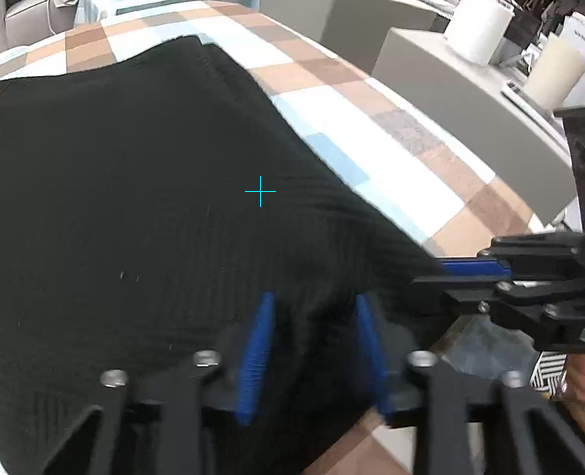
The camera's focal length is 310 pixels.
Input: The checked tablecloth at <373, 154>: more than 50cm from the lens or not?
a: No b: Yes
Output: a
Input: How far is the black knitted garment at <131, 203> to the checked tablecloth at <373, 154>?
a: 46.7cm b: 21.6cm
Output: b
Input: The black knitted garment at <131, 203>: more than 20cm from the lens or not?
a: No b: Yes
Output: a
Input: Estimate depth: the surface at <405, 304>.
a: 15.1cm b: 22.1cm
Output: a
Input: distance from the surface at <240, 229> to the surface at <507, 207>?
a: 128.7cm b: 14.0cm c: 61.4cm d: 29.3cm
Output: d
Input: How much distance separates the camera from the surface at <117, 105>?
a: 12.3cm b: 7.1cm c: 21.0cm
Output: c
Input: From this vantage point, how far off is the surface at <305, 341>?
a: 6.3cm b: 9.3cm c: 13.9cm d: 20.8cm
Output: c
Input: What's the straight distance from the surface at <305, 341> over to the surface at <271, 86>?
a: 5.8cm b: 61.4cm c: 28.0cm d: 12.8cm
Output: c
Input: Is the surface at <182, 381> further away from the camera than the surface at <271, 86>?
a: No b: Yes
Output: a
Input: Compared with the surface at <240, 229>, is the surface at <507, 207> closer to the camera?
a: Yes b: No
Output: b
